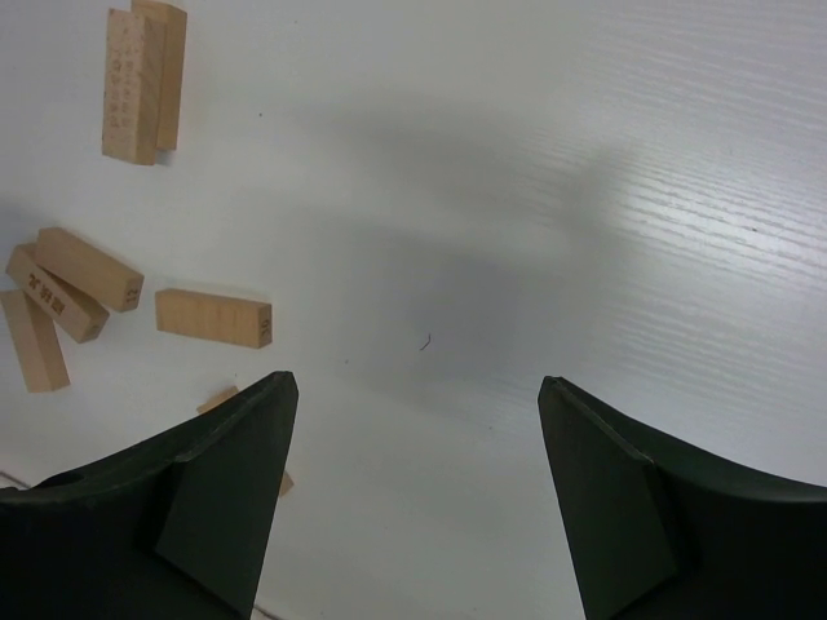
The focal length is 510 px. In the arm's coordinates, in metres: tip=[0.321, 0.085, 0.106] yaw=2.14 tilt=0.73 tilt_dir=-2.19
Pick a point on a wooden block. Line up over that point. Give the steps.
Wooden block: at (75, 261)
Where the gripper would land: (489, 316)
Error right in the picture ≈ -0.266 m
Error up in the picture ≈ 0.024 m
Picture right, in the arm's axes = (cos(yaw), sin(yaw)) = (cos(2.14), sin(2.14)) = (-0.539, 0.842)
Picture up, in the arm's axes = (-sin(yaw), cos(yaw)) = (-0.842, -0.539)
Move = error right · picture right + error up · picture up = -0.266 · (-0.539, 0.842) + 0.024 · (-0.842, -0.539) = (0.123, -0.237) m
Goal = tip + move = (0.321, 0.085) + (0.123, -0.237) = (0.444, -0.152) m
Length of the move = √(0.123² + (-0.237)²) = 0.267 m
Already lined up (within 0.02 m)? 0.267 ≥ 0.02, so no
